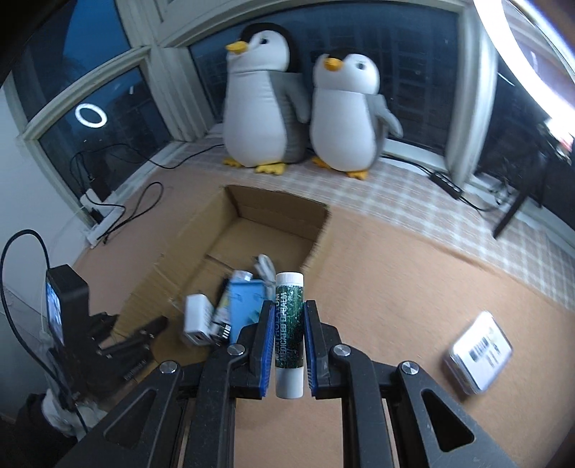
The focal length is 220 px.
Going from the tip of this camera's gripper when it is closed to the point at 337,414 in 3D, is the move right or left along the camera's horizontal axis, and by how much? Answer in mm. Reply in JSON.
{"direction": "right", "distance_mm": 46}

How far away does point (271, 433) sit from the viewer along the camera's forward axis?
163mm

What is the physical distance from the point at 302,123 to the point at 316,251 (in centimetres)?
27.5

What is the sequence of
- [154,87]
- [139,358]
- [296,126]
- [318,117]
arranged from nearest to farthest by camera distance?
[139,358] < [318,117] < [296,126] < [154,87]

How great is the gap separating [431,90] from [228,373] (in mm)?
443

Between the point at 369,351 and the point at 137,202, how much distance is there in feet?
1.913

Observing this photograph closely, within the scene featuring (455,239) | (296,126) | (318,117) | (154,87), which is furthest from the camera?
(154,87)

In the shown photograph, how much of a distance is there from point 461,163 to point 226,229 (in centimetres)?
40.4

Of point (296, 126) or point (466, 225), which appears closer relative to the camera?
point (466, 225)

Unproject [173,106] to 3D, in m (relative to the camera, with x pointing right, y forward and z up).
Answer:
(-0.346, 0.495, 0.428)

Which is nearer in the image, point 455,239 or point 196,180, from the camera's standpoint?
point 455,239

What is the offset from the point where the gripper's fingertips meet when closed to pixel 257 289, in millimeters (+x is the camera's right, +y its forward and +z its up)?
(-34, 103, -6)

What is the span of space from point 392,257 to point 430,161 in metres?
0.234

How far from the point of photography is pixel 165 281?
10.06 inches

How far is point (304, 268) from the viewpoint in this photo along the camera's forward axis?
0.624 ft

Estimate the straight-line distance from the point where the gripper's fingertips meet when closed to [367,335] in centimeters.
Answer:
12.3

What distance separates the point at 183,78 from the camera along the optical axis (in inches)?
17.22

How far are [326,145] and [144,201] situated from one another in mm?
437

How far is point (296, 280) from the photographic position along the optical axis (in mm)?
120

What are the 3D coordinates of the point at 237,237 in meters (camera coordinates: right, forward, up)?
(-0.073, 0.310, 0.017)

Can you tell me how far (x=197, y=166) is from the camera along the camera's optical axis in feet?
1.602

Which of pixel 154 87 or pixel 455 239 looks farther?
pixel 154 87

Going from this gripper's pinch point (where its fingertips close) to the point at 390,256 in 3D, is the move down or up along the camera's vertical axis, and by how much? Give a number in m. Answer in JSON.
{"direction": "up", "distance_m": 0.028}

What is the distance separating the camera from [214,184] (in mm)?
416

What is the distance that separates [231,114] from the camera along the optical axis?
1.150ft

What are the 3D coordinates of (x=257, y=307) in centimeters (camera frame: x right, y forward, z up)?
(-3.1, 22.1, -6.0)

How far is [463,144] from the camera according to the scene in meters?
0.245
